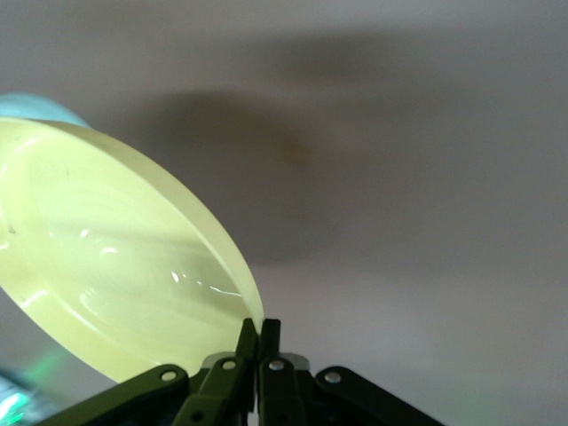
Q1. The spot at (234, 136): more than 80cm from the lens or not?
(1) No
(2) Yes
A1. (1) No

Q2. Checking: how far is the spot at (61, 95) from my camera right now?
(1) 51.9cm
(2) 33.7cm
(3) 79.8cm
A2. (2) 33.7cm

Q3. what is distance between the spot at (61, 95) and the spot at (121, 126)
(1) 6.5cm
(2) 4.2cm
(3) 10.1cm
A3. (1) 6.5cm

